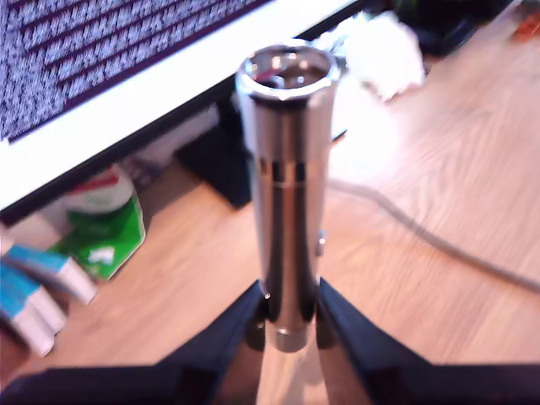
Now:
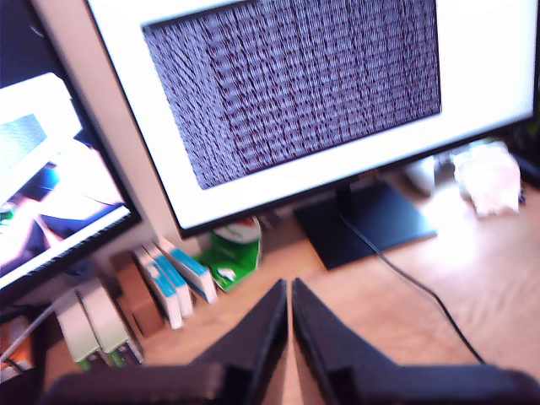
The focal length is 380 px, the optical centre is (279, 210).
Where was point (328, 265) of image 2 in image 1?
[237, 202]
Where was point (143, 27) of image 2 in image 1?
out of view
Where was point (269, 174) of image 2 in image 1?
[112, 95]
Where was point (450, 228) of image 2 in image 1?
[360, 121]
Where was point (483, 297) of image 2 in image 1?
[422, 181]
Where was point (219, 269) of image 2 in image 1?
[92, 254]
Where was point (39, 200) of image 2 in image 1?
out of view
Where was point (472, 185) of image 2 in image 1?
[370, 67]
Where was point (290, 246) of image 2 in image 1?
[182, 197]
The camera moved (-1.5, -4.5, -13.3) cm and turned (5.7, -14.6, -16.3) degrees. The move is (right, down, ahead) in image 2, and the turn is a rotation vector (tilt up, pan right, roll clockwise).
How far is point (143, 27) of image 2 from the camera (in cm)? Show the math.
Match in image 1: out of view, so can't triangulate
Depth by eye ≈ 40.9 cm
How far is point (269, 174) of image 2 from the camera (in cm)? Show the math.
Match in image 1: (112, 95)
Lens distortion: small
Without the rotation = (112, 95) rotated by (-5.7, 14.6, 16.3) degrees = (249, 116)
Disparity in y = 116 - 174 = -58 px
Pixels from centre = 116 - 210 = -94 px
Depth = (focal length * move down - pixels from centre * move ahead) / disparity = (380 * (-4.5) - (-94) * (-13.3)) / (-58) = (-1710 - 1250.2) / (-58) = -2960.2 / (-58) = 51.0 cm
